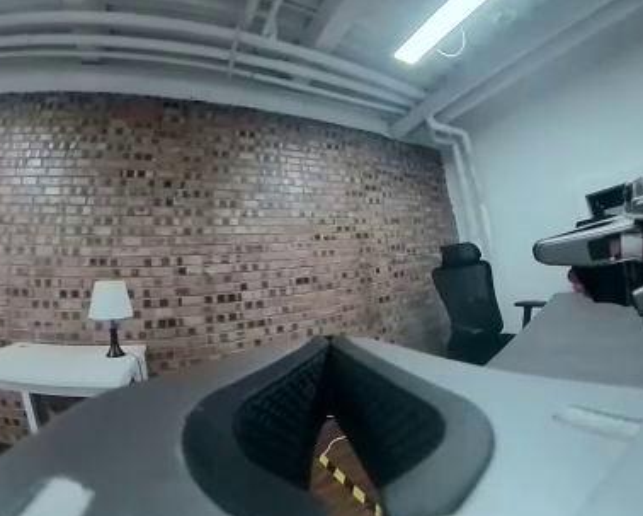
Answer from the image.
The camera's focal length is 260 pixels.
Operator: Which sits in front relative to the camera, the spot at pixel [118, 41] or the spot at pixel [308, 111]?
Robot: The spot at pixel [118, 41]
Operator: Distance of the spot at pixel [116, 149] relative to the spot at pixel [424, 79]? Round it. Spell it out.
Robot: Two hundred ninety-seven centimetres
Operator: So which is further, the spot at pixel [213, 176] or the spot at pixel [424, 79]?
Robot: The spot at pixel [424, 79]
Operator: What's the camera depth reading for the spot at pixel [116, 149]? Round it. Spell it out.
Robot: One hundred twenty-nine centimetres
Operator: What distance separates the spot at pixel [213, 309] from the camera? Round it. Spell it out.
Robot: One hundred fifty-four centimetres
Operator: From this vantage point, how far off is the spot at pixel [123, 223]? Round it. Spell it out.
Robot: One hundred thirty-one centimetres
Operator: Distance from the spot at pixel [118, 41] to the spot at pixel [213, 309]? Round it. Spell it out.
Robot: One hundred seventy-eight centimetres
